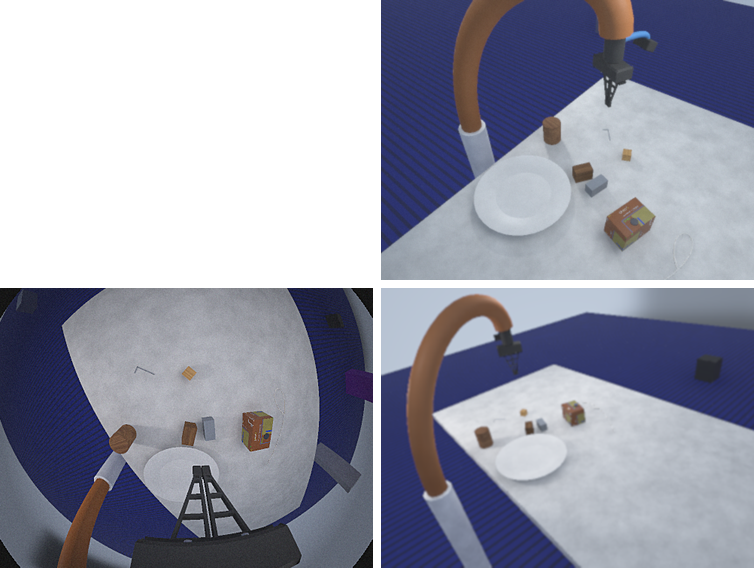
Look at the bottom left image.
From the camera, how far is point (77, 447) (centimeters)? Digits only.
127.3
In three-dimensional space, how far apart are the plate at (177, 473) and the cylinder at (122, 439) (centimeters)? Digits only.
22.7
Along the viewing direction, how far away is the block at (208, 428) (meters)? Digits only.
0.362
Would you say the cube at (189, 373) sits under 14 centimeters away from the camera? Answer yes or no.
no
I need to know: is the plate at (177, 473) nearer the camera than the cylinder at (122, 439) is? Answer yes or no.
no
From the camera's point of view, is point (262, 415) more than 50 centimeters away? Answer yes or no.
no
